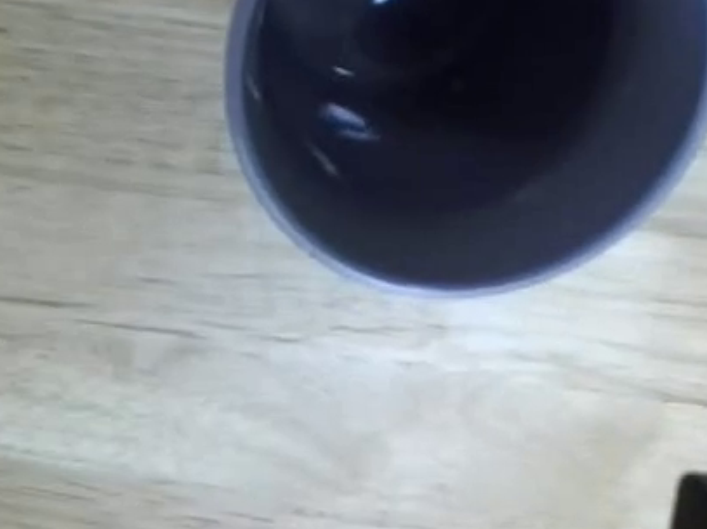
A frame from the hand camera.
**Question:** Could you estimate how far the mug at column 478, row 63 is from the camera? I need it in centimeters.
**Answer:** 34.7 centimeters

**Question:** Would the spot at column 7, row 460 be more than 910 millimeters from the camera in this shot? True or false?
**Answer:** false

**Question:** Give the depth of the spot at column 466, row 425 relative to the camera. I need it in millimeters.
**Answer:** 403 millimeters

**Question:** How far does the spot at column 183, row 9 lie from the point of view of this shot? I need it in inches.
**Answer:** 13.7 inches

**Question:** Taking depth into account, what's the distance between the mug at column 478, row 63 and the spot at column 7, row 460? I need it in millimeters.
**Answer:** 186 millimeters

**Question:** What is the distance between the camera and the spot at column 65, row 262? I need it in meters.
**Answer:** 0.371 meters

